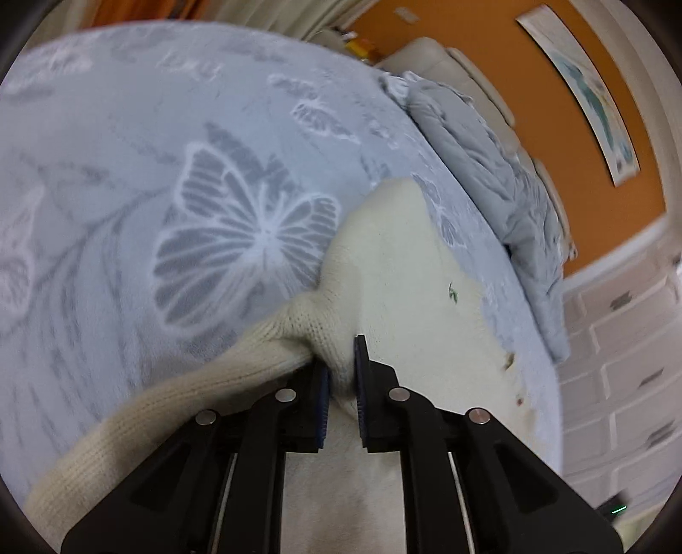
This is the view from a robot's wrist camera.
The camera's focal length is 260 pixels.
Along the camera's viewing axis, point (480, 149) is 80cm out.
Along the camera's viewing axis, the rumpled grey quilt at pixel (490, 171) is 83cm out.
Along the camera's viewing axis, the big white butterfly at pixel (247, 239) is 12cm out.
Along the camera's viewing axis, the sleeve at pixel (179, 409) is 6cm out.
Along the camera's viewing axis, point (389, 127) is 43cm out.
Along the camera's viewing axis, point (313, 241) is 16cm out.
